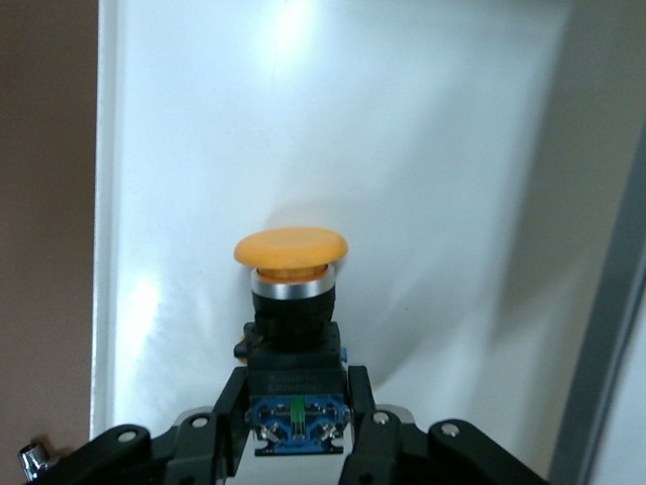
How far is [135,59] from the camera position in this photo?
172 millimetres

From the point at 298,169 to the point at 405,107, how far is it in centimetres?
5.7

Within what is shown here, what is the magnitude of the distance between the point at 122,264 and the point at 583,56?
0.239 meters

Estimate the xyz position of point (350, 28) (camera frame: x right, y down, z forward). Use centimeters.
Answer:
(1.1, -9.5, 17.2)

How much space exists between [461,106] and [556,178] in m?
0.059

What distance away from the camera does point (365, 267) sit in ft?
0.638

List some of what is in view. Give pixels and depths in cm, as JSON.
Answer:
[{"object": "yellow button", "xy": [293, 416], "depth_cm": 13.7}]

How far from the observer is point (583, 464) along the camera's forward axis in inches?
6.42

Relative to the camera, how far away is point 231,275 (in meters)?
0.194

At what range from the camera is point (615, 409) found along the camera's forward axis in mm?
154

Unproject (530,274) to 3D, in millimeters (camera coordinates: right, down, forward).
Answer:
(104, 15, 198)

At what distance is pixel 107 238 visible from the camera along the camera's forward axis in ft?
0.614

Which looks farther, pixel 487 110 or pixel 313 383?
pixel 487 110

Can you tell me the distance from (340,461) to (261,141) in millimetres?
155

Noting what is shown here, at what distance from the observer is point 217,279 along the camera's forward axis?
194 mm

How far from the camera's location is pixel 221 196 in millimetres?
187

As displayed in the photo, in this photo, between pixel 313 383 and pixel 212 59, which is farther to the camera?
pixel 212 59

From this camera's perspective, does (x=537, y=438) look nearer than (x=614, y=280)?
No
